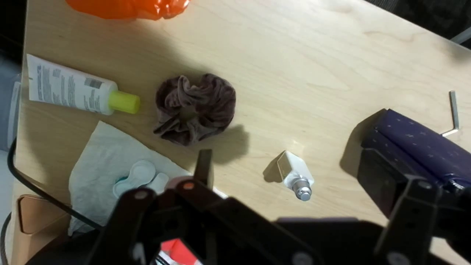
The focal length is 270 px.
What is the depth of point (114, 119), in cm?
33.2
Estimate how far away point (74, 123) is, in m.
0.333
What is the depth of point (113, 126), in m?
0.335
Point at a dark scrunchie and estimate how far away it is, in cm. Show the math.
Pixel: (195, 106)
Opposite edges: (157, 107), (234, 111)
Span in the image = sqrt((234 - 157)**2 + (111 - 107)**2) = 77 px
True span ~ 8.8 cm
Depth = focal length * true span / span in the image = 270 * 8.8 / 77 = 30.9 cm
